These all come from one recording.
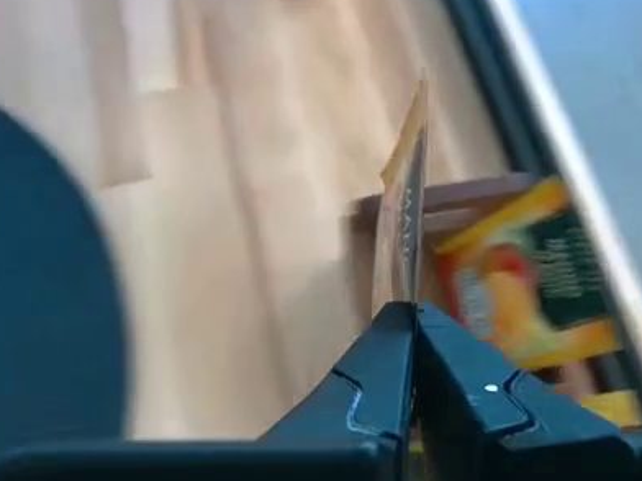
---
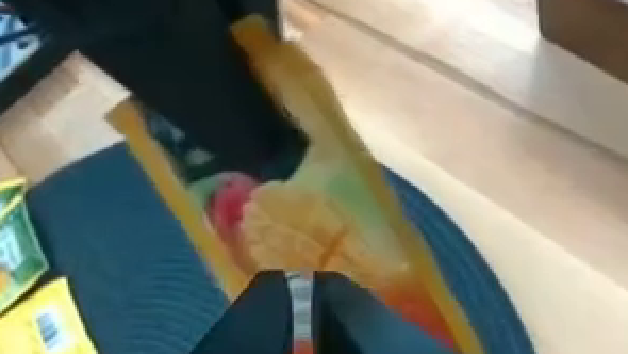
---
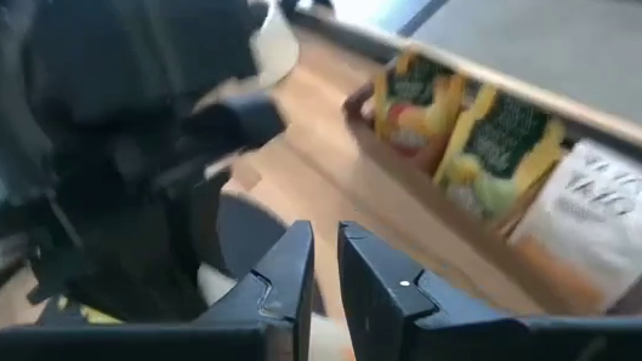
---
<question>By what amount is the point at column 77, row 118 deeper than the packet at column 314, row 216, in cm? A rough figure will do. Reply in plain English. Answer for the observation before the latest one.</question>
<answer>My estimate is 32 centimeters.</answer>
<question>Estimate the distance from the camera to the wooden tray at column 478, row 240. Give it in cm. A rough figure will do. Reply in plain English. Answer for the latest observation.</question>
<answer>About 29 centimeters from the camera.</answer>
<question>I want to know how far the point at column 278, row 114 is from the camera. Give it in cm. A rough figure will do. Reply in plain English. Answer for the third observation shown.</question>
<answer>Somewhere near 20 centimeters.</answer>
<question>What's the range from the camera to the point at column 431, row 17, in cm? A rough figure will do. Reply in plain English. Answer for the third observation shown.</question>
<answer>169 centimeters.</answer>
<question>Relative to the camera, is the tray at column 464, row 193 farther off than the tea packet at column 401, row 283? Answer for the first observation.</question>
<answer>yes</answer>
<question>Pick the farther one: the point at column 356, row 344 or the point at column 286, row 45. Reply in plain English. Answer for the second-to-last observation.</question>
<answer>The point at column 286, row 45 is the farther one.</answer>
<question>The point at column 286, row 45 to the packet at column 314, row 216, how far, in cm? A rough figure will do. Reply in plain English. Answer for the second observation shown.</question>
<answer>The distance is about 3 centimeters.</answer>
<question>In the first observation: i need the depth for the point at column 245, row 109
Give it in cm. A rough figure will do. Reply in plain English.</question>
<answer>The depth is 30 centimeters.</answer>
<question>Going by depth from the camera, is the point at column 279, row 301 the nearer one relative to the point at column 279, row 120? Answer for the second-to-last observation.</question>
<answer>yes</answer>
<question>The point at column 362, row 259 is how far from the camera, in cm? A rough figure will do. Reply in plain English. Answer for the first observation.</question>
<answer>The point at column 362, row 259 sits about 26 centimeters away.</answer>
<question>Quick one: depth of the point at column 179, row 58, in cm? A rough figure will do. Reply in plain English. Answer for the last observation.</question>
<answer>The point at column 179, row 58 sits about 10 centimeters away.</answer>
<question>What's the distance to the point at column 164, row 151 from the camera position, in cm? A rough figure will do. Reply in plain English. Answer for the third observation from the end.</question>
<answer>Maybe 29 centimeters.</answer>
